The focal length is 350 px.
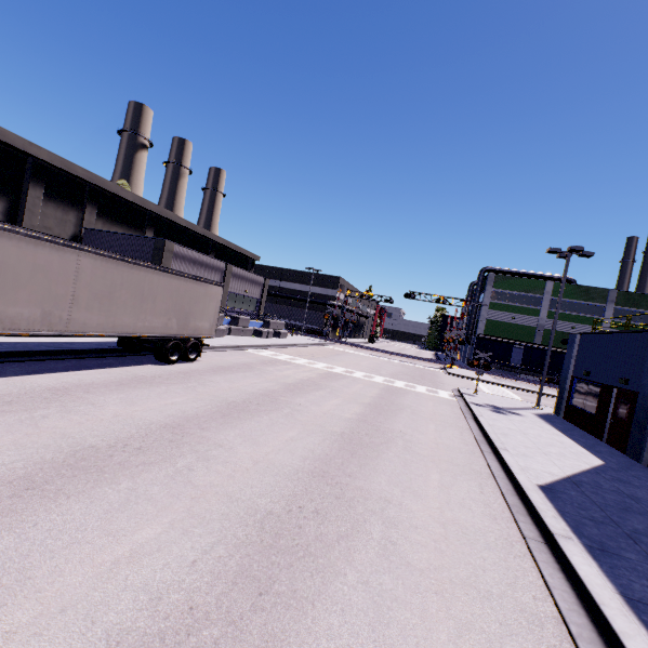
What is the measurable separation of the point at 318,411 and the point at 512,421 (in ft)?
31.5

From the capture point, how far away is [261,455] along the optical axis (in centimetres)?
754

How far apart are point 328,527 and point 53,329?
32.0 ft

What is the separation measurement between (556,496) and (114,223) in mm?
34586

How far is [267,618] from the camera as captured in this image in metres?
3.57

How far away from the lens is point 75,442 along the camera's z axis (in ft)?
21.6

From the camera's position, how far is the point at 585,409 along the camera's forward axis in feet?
57.6

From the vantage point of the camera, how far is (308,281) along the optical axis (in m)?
62.2

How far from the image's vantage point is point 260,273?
65012mm

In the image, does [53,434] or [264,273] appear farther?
[264,273]

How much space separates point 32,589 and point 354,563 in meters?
3.59

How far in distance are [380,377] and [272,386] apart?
11544 mm

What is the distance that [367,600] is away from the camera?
13.3 ft

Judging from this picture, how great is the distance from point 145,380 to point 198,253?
19108 millimetres

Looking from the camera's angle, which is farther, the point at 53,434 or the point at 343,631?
the point at 53,434

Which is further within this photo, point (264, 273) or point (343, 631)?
point (264, 273)

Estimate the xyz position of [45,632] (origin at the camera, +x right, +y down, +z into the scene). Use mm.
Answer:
(-2457, 2730, 3038)

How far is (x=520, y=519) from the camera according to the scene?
21.8ft

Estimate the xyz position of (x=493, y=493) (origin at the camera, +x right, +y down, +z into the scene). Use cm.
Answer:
(390, 391, 783)

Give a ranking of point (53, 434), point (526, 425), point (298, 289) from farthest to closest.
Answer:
point (298, 289)
point (526, 425)
point (53, 434)

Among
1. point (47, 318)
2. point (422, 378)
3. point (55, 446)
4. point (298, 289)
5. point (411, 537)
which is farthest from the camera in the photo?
point (298, 289)

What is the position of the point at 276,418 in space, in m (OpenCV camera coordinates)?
(-1.44, 2.86, 10.43)

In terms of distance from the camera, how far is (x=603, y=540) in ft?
19.8
